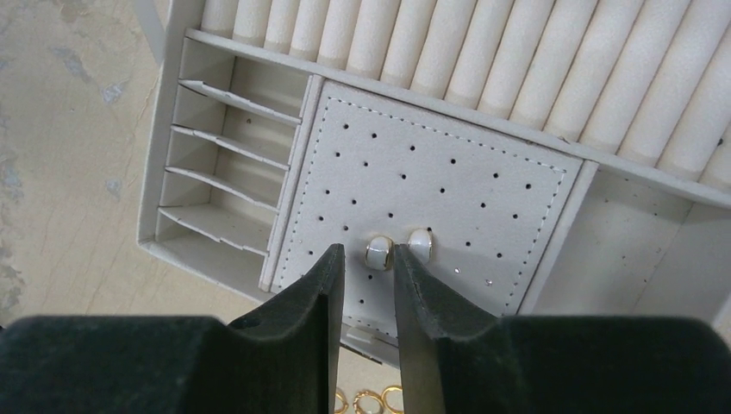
(1) closer to camera: the spot at pixel (557, 69) or the spot at pixel (80, 203)?
Solution: Of the spot at pixel (557, 69) and the spot at pixel (80, 203), the lower depth value goes to the spot at pixel (557, 69).
(2) Would you say the spot at pixel (537, 231) or the spot at pixel (31, 196) is farther from the camera?
Solution: Of the spot at pixel (537, 231) and the spot at pixel (31, 196), the more distant from the viewpoint is the spot at pixel (31, 196).
(3) For the spot at pixel (134, 94) and the spot at pixel (73, 364), how much farther from the camera is the first? Roughly is fine.
Solution: Measured from the camera, the spot at pixel (134, 94) sits behind the spot at pixel (73, 364) by 9 in.
